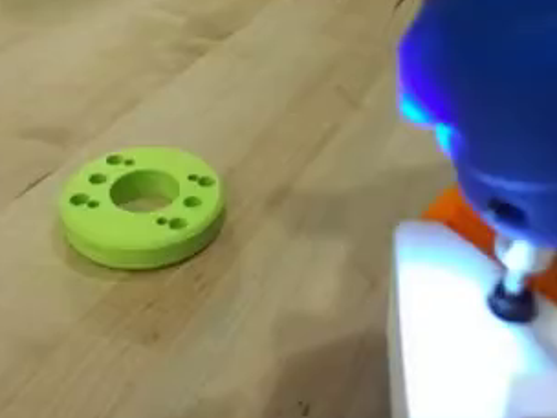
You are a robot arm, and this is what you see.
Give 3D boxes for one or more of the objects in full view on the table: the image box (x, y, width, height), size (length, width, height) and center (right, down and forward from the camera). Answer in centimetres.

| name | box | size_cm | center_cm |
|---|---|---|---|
| green plastic ring | [59, 147, 165, 123] | [8.6, 8.0, 2.1] | [-7.6, 0.1, 40.0] |

